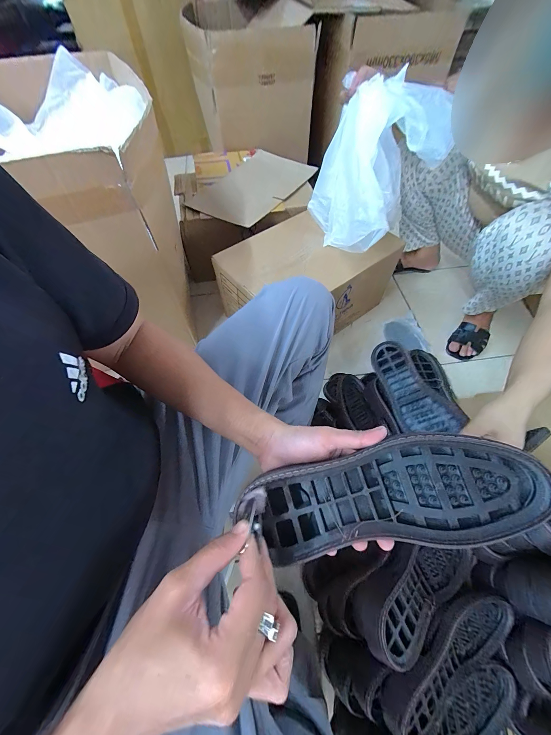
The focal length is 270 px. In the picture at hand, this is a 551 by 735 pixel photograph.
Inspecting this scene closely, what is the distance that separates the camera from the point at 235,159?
3.174 ft

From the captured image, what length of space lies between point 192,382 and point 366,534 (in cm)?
22.3

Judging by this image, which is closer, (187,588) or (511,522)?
(187,588)

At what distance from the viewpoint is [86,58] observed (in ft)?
2.18

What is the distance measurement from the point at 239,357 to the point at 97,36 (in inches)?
56.46

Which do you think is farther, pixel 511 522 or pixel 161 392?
pixel 161 392

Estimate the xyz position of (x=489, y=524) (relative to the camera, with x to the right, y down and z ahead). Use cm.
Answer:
(18.4, 13.5, 23.1)

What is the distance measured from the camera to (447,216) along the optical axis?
77.2cm

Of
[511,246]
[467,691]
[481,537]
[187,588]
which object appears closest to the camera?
[187,588]

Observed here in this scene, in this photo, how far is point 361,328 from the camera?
2.906 feet

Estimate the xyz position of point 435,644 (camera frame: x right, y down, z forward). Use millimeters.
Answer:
(230, 397, 386)

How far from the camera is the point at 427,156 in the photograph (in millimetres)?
548

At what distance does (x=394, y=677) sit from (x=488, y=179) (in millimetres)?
927

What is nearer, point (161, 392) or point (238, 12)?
point (161, 392)

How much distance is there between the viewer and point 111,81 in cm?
66.7

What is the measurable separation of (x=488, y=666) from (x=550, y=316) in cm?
58.4

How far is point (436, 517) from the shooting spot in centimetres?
24.3

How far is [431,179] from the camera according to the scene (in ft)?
2.29

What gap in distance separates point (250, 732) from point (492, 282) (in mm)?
812

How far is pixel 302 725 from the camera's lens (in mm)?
300

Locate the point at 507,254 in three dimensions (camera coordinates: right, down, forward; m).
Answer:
(0.468, -0.227, 0.542)

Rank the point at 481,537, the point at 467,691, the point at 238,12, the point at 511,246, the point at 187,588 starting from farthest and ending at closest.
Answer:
the point at 238,12 → the point at 511,246 → the point at 467,691 → the point at 481,537 → the point at 187,588

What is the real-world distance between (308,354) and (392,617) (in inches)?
15.21
